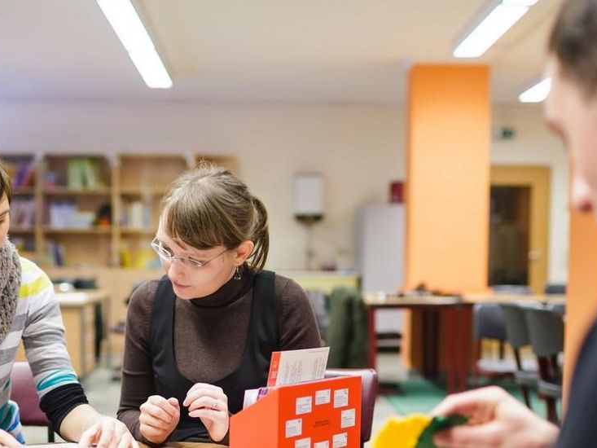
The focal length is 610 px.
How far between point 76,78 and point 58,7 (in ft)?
7.40

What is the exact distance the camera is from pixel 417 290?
569 cm

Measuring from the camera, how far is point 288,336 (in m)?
1.60

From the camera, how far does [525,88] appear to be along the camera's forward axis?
639 centimetres

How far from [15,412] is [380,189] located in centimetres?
691

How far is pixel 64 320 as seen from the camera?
4.83 m

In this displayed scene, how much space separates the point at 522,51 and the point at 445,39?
3.00ft

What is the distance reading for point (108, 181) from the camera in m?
7.72

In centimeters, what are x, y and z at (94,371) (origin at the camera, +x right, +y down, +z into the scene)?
(-205, 148, 604)

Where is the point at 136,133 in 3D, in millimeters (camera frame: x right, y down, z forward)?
(-2105, -1167, 7838)

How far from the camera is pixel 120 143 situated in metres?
7.82

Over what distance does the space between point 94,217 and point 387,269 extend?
3.71 metres

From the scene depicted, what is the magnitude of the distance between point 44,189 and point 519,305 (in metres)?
5.73

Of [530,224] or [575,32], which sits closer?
[575,32]

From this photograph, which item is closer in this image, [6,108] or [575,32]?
[575,32]

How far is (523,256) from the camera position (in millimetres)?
8217

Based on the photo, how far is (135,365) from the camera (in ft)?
5.19

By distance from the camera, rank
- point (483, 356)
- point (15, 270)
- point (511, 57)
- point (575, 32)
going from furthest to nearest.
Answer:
point (483, 356), point (511, 57), point (15, 270), point (575, 32)

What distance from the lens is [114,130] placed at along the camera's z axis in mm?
7811

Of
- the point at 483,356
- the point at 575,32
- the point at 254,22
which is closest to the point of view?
the point at 575,32

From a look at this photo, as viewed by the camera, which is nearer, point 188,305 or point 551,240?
point 188,305

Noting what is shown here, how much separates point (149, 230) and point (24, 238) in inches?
65.1

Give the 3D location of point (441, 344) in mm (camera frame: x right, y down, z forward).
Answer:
(1405, 1185, 6166)
